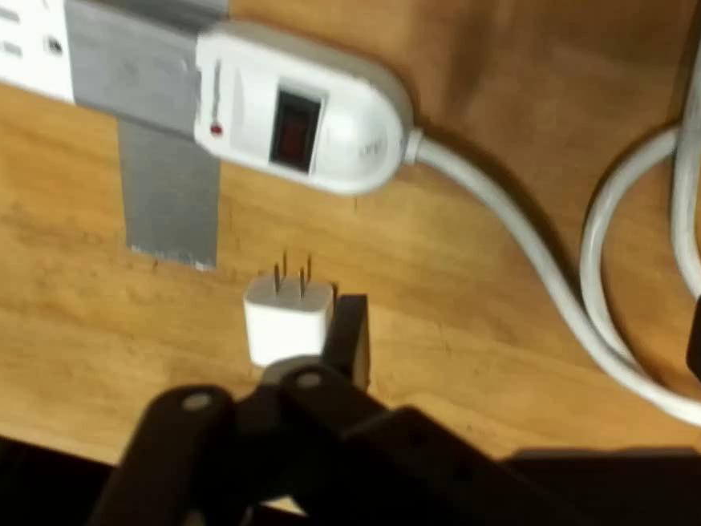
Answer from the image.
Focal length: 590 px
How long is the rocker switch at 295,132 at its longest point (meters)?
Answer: 0.028
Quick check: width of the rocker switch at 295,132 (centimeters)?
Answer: 1.6
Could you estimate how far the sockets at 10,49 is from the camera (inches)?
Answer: 8.8
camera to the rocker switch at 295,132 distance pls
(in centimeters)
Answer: 22.6
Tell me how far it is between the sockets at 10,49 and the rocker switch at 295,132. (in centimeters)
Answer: 11.2
